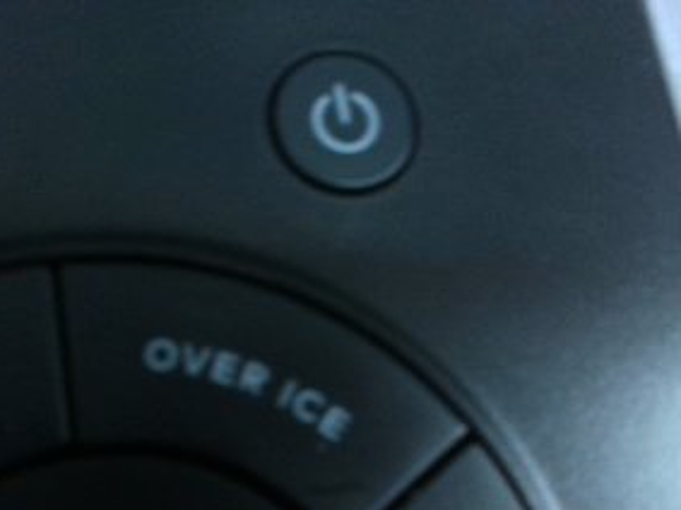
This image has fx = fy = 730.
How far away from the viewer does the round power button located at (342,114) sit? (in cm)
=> It's 6.0 centimetres away.
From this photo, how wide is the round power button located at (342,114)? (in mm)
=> 11 millimetres wide.
